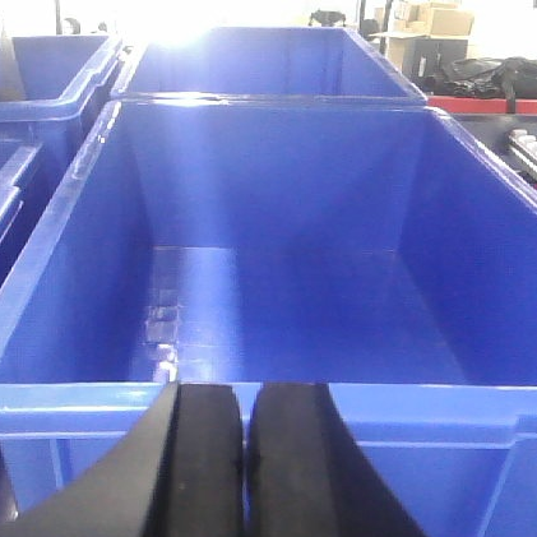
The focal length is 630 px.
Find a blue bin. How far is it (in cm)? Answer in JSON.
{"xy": [320, 64], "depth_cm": 104.0}
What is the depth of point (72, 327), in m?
0.412
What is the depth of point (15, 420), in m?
0.257
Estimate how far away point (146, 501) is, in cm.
7.7
